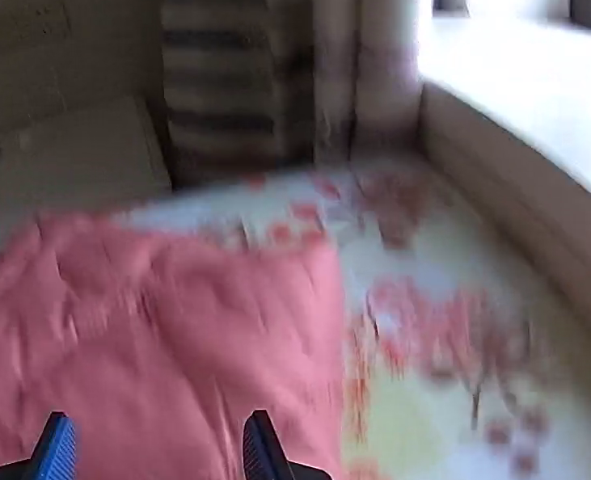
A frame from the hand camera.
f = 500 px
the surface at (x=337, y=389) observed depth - 0.190 m
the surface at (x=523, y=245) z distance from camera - 0.302 m
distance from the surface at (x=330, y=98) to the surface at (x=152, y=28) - 0.693 m
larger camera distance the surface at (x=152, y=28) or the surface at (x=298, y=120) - The surface at (x=152, y=28)
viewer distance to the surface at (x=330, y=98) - 0.386 m
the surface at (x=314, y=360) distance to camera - 0.188 m
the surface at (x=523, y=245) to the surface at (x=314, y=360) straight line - 0.188 m
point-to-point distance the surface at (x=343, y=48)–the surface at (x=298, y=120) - 0.223 m
